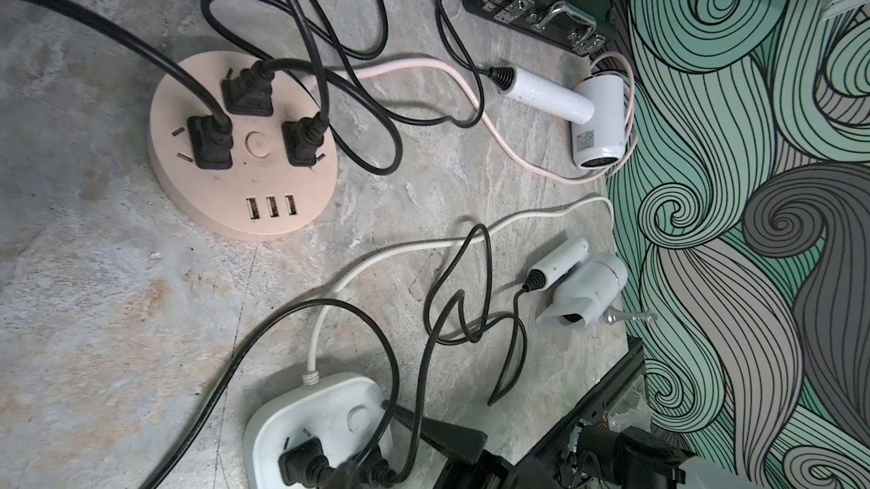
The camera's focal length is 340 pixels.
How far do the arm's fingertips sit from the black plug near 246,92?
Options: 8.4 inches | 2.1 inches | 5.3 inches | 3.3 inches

8.4 inches

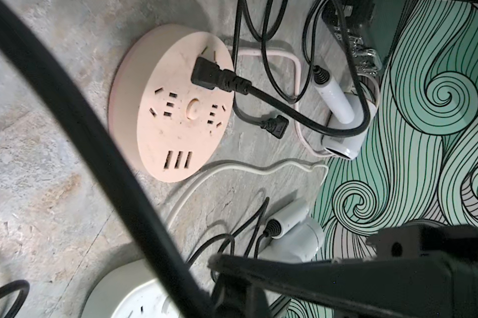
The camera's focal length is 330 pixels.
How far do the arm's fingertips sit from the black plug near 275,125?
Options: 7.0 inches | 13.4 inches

13.4 inches

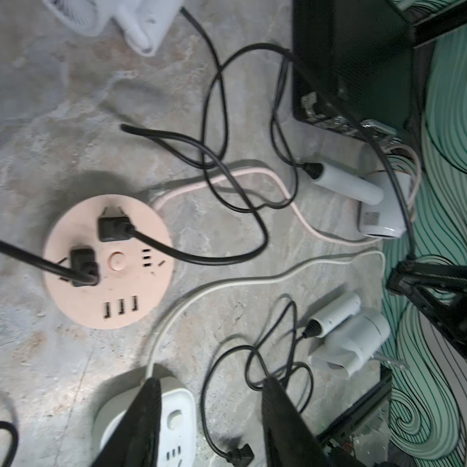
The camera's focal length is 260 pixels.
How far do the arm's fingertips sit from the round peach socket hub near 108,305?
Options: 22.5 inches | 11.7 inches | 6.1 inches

6.1 inches

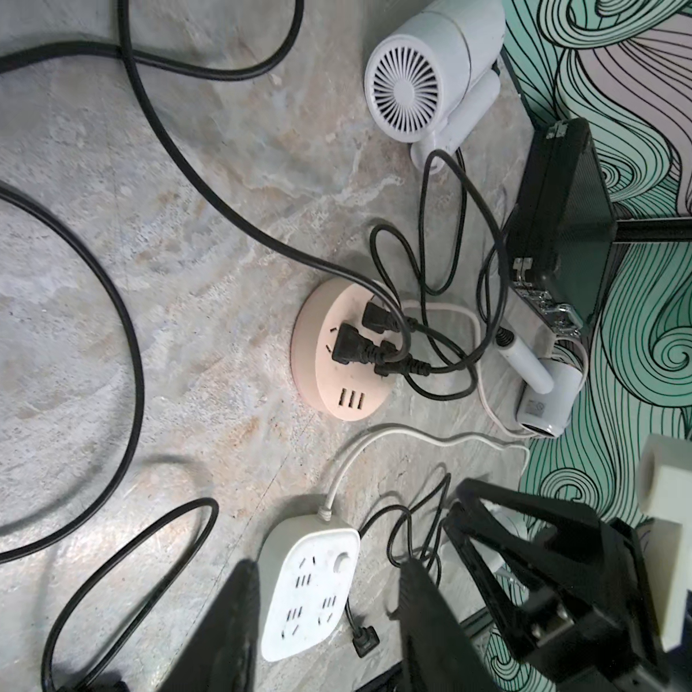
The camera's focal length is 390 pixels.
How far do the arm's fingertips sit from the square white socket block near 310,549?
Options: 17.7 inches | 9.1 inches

9.1 inches

